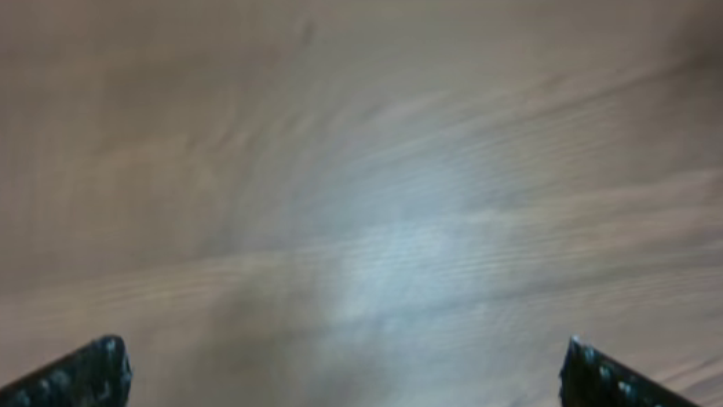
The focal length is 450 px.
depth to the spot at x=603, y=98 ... 46.2 cm.
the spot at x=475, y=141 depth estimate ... 44.1 cm.
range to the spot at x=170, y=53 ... 44.7 cm.
